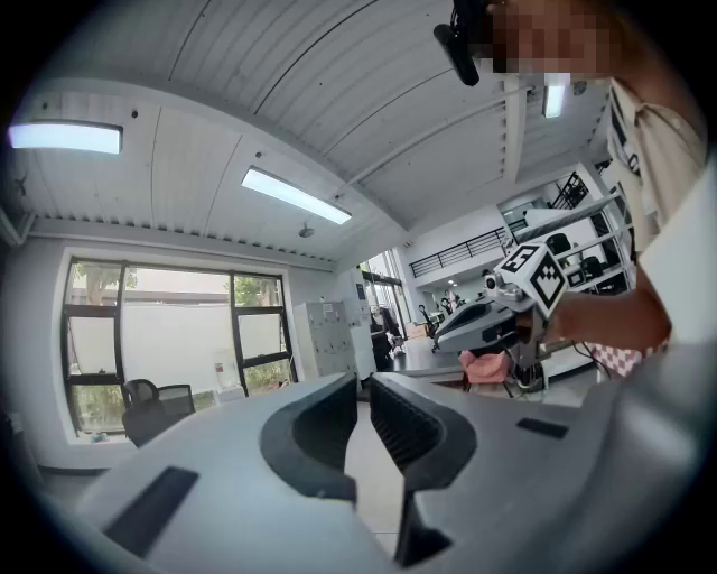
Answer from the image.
| pixel (264, 345) camera depth (feet) | 8.5 |
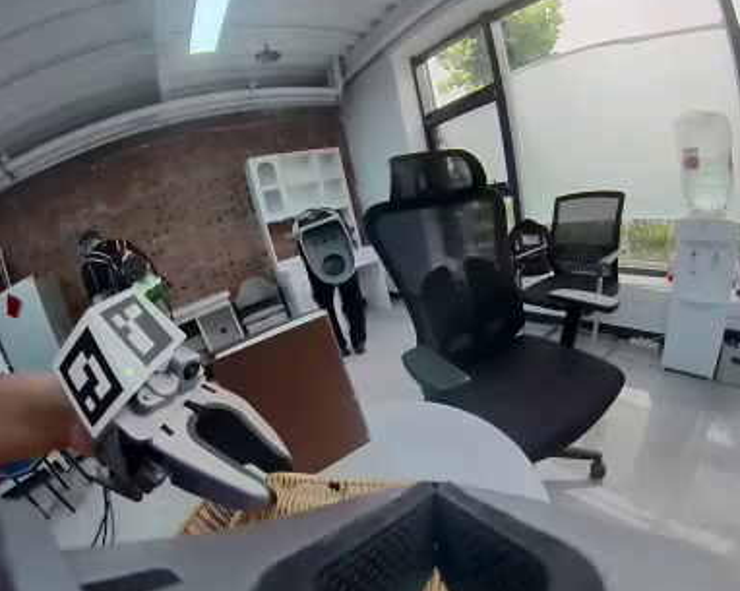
| pixel (463, 92) camera depth (feet) | 7.9 |
